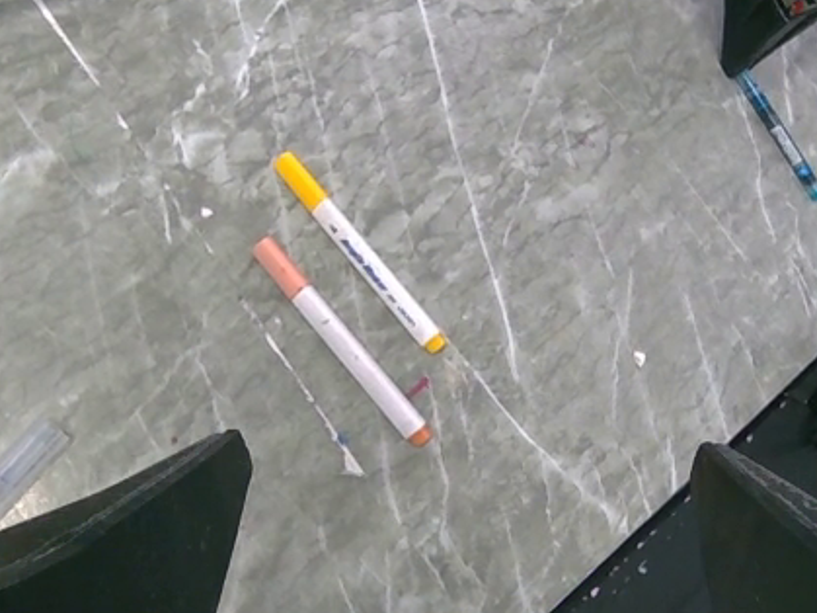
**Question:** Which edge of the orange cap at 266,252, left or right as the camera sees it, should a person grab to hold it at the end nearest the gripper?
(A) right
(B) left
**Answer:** (A)

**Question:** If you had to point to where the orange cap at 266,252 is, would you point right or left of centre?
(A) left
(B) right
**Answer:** (A)

